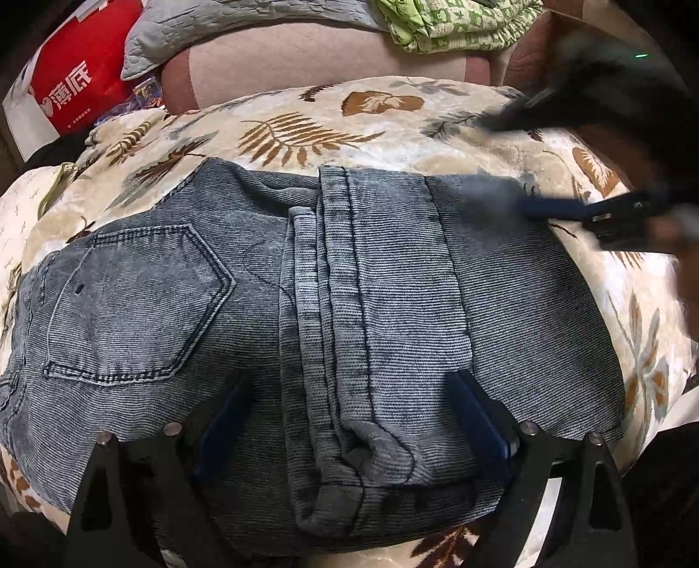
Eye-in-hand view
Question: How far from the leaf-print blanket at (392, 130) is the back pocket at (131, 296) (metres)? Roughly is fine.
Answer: 0.28 m

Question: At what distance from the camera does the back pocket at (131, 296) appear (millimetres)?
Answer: 119 mm

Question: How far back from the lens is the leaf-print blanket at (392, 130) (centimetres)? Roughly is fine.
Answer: 25 cm

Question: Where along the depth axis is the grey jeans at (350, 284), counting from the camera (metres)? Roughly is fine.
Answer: 0.12 m

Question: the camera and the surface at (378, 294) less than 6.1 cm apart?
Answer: no

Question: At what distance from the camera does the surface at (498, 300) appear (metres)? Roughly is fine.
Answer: 0.12 m

